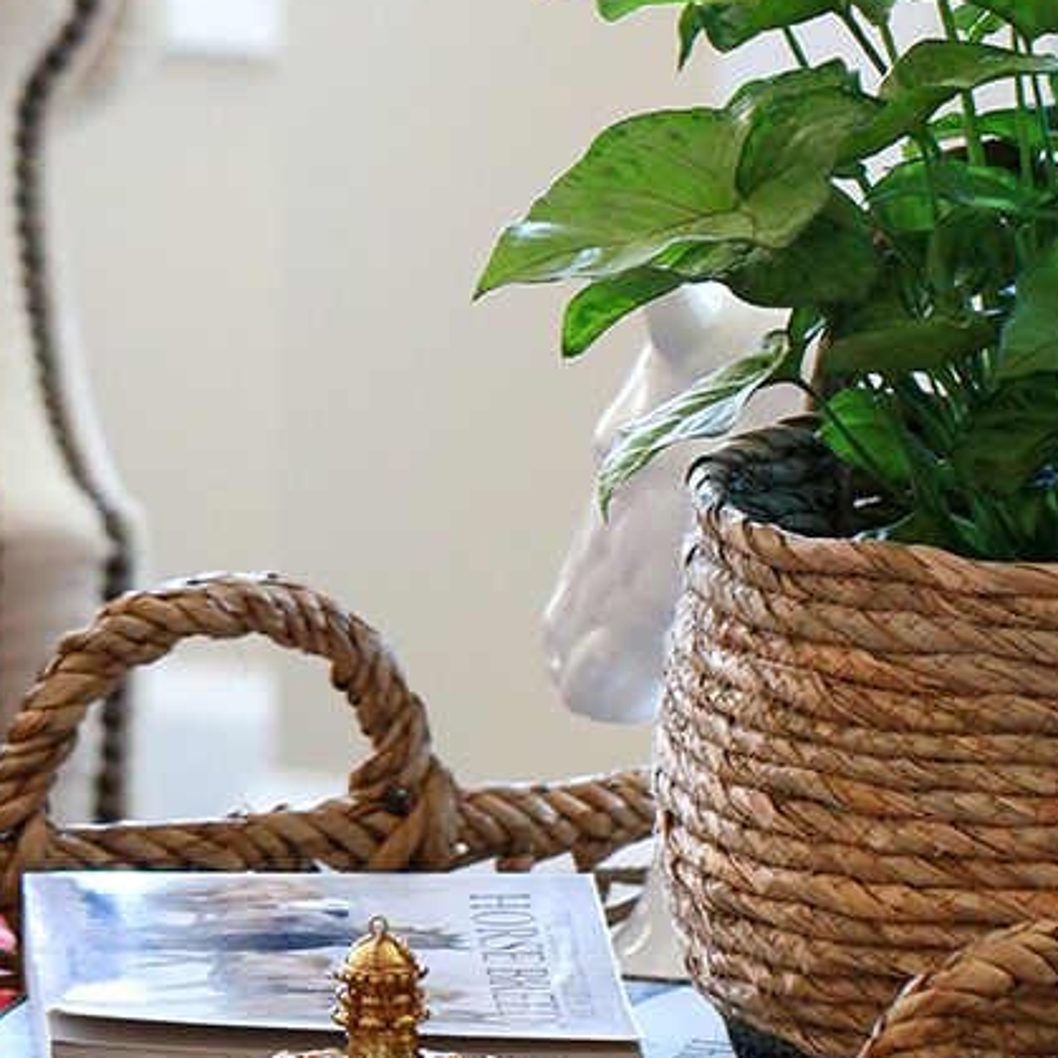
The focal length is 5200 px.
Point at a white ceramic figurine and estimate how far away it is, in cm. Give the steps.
Position in the image: (642, 518)
Opposite edges: (587, 713), (710, 286)
Span in the image = sqrt((710 - 587)^2 + (713 - 286)^2) = 444 px
Real span ≈ 14.2 cm
Distance from the camera = focal length * real span / span in the image = 5200 * 14.2 / 444 = 166.3 cm
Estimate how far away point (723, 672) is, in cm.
133.2
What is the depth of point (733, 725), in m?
1.326
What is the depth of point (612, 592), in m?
1.658
